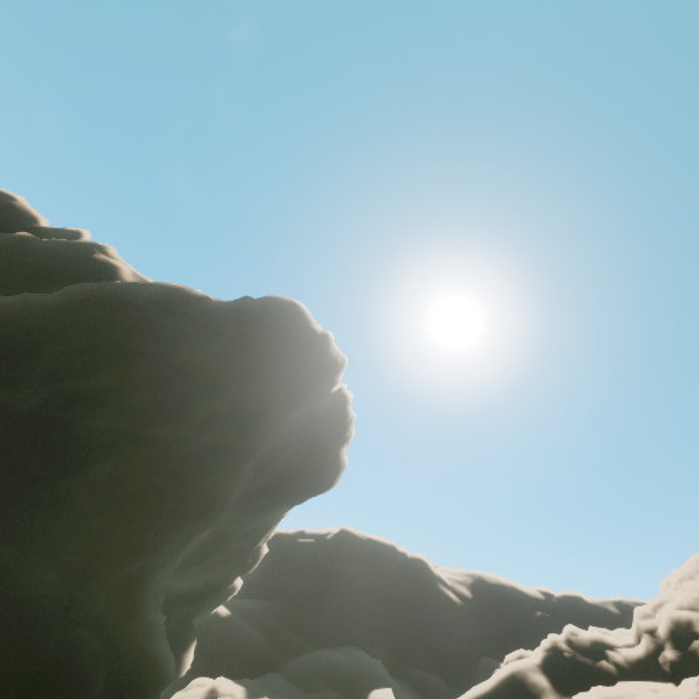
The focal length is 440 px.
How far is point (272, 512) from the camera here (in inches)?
998

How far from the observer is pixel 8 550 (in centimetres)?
1275

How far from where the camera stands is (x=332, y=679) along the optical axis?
3427 centimetres

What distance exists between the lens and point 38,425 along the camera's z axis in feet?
49.6

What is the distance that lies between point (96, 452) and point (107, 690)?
6881 millimetres

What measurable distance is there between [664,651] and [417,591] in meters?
27.2

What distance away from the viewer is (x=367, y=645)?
149ft

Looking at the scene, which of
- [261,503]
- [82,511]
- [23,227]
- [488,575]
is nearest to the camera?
[82,511]

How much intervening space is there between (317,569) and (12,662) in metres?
41.5

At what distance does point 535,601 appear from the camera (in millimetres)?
56156

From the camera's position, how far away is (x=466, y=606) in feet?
165

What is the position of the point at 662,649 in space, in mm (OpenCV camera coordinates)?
(18922, 18042, 26350)

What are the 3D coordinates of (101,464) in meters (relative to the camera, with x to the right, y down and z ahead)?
(-8.58, 4.00, 15.77)

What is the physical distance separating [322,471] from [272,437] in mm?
5252

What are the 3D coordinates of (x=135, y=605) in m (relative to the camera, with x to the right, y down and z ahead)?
(-6.59, 7.93, 14.22)

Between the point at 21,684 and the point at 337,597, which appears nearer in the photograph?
the point at 21,684

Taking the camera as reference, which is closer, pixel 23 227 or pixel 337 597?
pixel 23 227

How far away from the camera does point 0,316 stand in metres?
15.9

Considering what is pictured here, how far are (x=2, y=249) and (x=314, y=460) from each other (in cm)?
2042

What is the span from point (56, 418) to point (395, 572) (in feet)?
143

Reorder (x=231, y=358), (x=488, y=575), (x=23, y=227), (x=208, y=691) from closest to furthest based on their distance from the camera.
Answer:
(x=231, y=358)
(x=208, y=691)
(x=23, y=227)
(x=488, y=575)

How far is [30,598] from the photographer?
12.1 m
